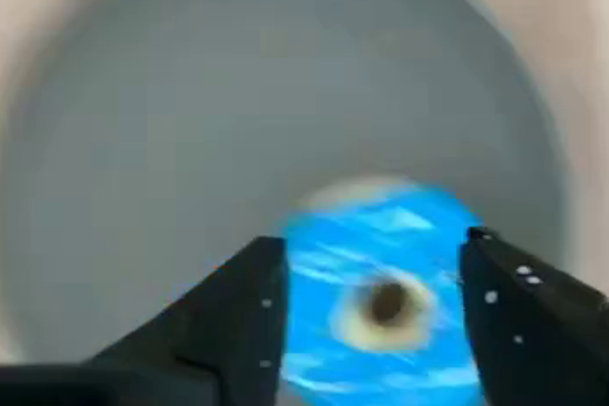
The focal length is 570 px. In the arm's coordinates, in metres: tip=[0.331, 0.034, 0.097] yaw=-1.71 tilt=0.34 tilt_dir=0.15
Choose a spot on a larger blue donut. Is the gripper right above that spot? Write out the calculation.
Larger blue donut: at (376, 310)
Where the gripper would land: (373, 200)
Gap right in the image ≈ 0.001 m
Gap up in the image ≈ -0.036 m
Image right, in the arm's axes = (cos(yaw), sin(yaw)) = (cos(-1.71), sin(-1.71)) = (-0.139, -0.990)
Image up, in the arm's axes = (-sin(yaw), cos(yaw)) = (0.990, -0.139)
Move = gap right · image right + gap up · image up = 0.001 · (-0.139, -0.990) + (-0.036) · (0.990, -0.139) = (-0.036, 0.004) m
New position = tip + move = (0.331, 0.034) + (-0.036, 0.004) = (0.295, 0.038) m
Distance to move = √((-0.036)² + 0.004²) = 0.036 m
Lined up (within 0.02 m)? 0.036 ≥ 0.02, so no
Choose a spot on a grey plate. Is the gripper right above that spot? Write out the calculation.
Grey plate: at (106, 185)
Where the gripper would land: (373, 200)
Gap right in the image ≈ -0.097 m
Gap up in the image ≈ 0.002 m
Image right, in the arm's axes = (cos(yaw), sin(yaw)) = (cos(-1.71), sin(-1.71)) = (-0.139, -0.990)
Image up, in the arm's axes = (-sin(yaw), cos(yaw)) = (0.990, -0.139)
Move = gap right · image right + gap up · image up = -0.097 · (-0.139, -0.990) + 0.002 · (0.990, -0.139) = (0.015, 0.096) m
New position = tip + move = (0.331, 0.034) + (0.015, 0.096) = (0.346, 0.130) m
Distance to move = √(0.015² + 0.096²) = 0.097 m
Lined up (within 0.02 m)? 0.097 ≥ 0.02, so no
